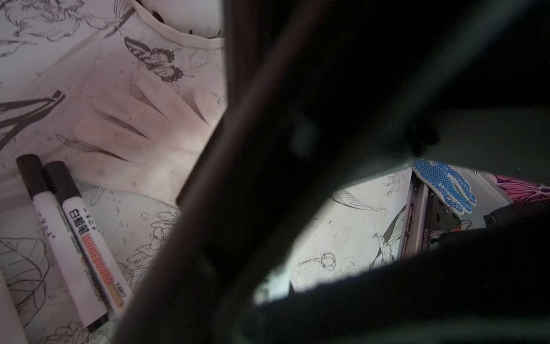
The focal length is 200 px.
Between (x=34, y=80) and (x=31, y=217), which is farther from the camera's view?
(x=34, y=80)

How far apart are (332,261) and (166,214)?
0.647 feet

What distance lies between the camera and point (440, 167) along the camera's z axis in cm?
43.0

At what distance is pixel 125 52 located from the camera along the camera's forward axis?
22.8cm

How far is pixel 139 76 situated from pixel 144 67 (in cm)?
1.5

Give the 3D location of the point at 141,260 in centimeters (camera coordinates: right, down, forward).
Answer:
(-11.6, 7.2, 17.0)

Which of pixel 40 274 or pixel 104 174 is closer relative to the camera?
pixel 40 274

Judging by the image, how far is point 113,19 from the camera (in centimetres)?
23.6

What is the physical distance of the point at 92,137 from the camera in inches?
7.11

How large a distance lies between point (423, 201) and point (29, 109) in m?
0.545

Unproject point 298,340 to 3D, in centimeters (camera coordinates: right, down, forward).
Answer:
(0.3, 2.4, 3.1)

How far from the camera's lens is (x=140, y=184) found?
0.186 m

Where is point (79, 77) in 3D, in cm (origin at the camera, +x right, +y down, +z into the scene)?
(-20.4, -9.2, 19.5)

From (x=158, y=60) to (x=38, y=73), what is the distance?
114 mm

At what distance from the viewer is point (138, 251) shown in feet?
0.560

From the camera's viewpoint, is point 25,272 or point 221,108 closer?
point 25,272

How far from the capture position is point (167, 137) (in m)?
0.212

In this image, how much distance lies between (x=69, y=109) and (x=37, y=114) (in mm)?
23

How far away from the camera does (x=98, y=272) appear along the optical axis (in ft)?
0.483

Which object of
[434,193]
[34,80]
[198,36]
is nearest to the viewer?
[34,80]

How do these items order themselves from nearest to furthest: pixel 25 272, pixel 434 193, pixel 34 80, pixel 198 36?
pixel 25 272 < pixel 34 80 < pixel 198 36 < pixel 434 193

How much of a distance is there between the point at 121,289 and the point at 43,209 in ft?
0.271

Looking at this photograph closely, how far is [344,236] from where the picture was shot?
0.277 meters
